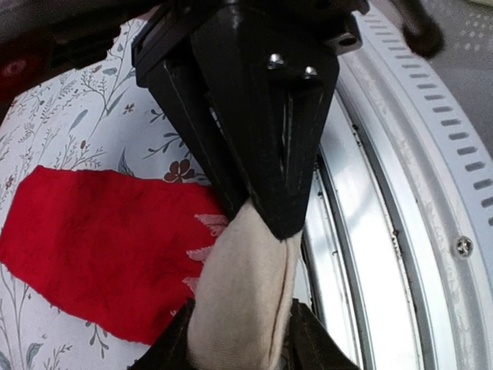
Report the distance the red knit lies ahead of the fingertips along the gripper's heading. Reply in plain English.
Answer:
30 millimetres forward.
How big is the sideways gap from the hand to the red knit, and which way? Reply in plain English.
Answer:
Estimate: 69 millimetres to the left.
